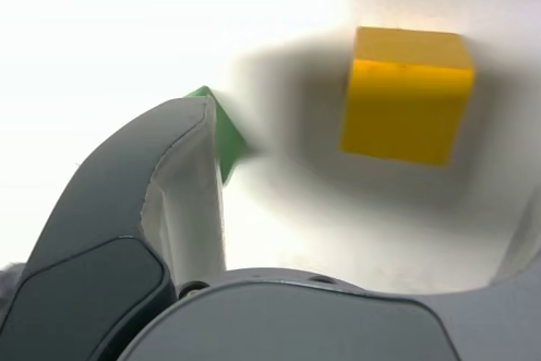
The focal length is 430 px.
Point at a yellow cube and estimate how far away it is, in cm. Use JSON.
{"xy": [411, 79], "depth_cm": 14.3}
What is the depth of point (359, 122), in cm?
15.6
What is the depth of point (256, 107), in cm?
21.8
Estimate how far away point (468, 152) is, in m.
0.20
